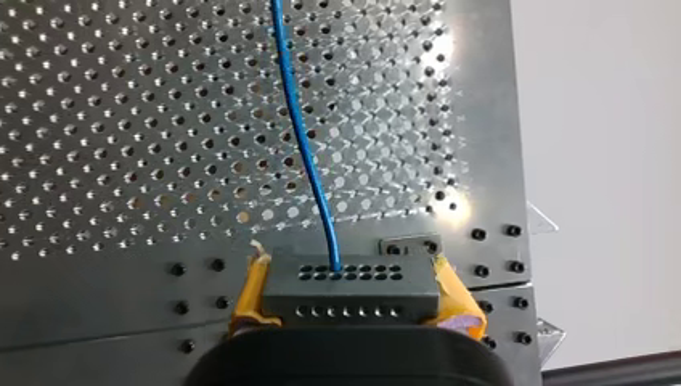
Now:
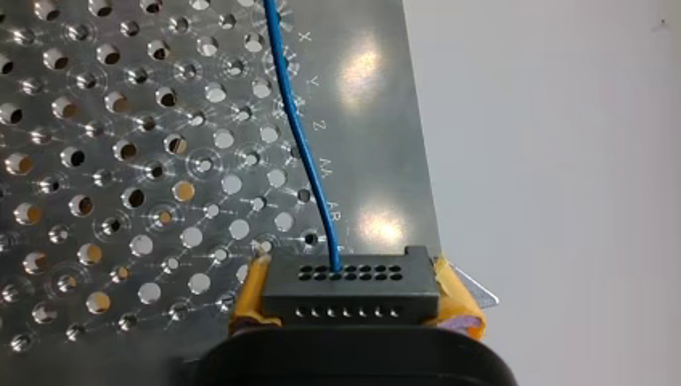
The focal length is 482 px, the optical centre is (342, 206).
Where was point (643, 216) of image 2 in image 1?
[659, 183]
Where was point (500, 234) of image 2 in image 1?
[562, 188]
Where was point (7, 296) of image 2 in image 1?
[301, 200]
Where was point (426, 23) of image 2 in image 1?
[525, 58]
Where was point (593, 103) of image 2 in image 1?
[631, 109]
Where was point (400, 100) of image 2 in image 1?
[507, 105]
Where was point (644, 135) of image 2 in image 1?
[665, 131]
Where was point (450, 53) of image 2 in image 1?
[539, 76]
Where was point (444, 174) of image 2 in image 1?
[529, 150]
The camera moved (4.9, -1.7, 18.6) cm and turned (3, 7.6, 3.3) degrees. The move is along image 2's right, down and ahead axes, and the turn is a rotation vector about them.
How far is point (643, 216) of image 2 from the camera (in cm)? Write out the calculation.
Match in image 1: (659, 183)
Lens distortion: small
Corrected for the turn = (659, 183) rotated by (-3, -7.6, -3.3) degrees = (573, 194)
Shift in x = 573 - 643 = -70 px
Pixels from centre = 573 - 342 = 231 px
Depth = (focal length · move right - pixels from centre · move ahead) / shift = (482 · 4.9 - 231 · 18.6) / (-70) = (2361.8 - 4296.6) / (-70) = -1934.8 / (-70) = 27.6 cm
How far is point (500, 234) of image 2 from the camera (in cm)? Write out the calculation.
Match in image 1: (562, 188)
Lens distortion: small
Corrected for the turn = (562, 188) rotated by (-3, -7.6, -3.3) degrees = (488, 203)
Shift in y = 203 - 234 = -31 px
Pixels from centre = 203 - 206 = -3 px
Depth = (focal length · move down - pixels from centre · move ahead) / shift = (482 · (-1.7) - (-3) · 18.6) / (-31) = (-819.4 - (-55.8)) / (-31) = -763.6 / (-31) = 24.6 cm
